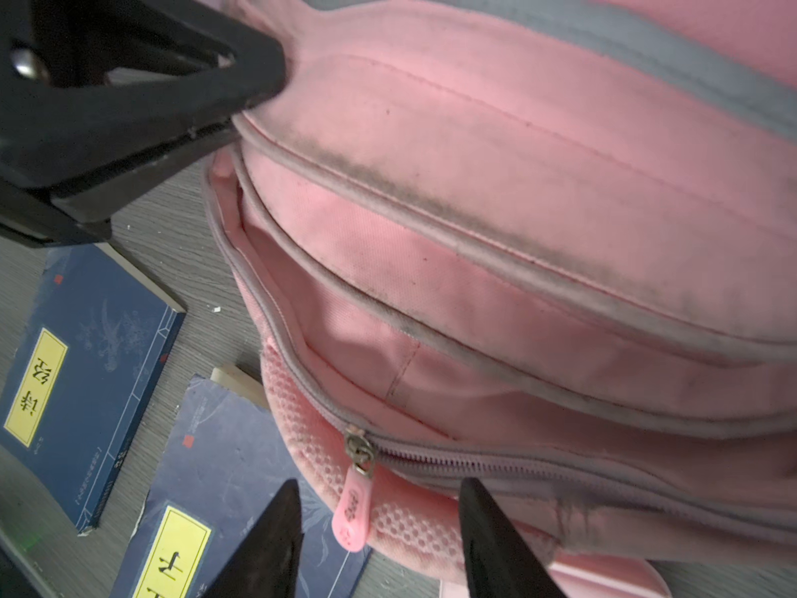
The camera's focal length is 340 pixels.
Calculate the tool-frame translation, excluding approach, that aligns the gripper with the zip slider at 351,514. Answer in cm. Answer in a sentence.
To line the gripper up with the zip slider at 351,514 in its own frame, it should move 1.0 cm left and 2.2 cm down.

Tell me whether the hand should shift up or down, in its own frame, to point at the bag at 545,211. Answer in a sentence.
To aim directly at the bag at 545,211, the end effector must shift, in its own frame, up.

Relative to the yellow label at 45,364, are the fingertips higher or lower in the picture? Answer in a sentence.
In the picture, the fingertips appear lower than the yellow label at 45,364.

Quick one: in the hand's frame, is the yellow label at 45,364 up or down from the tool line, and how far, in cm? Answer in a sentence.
The TCP, moving up or down in the gripper's own frame to center on the yellow label at 45,364, needs to go 7.8 cm down.

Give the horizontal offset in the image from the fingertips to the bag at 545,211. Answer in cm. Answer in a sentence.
Seen from the wrist camera, the bag at 545,211 is offset from the fingertips by 4.5 cm right.

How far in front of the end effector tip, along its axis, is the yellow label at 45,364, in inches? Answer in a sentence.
Ignoring sideways offset, the yellow label at 45,364 is ahead of the fingertips along the tool axis by 6.5 in.

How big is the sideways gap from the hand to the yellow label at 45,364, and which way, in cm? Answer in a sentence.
The left-right offset of the yellow label at 45,364 with respect to the end effector is 27.5 cm left.

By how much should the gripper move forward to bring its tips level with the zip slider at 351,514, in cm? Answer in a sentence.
The forward offset of the zip slider at 351,514 from the gripper's fingertips along the gripper's axis is 0.9 cm.

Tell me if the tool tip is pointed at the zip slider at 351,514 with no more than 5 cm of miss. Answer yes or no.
yes

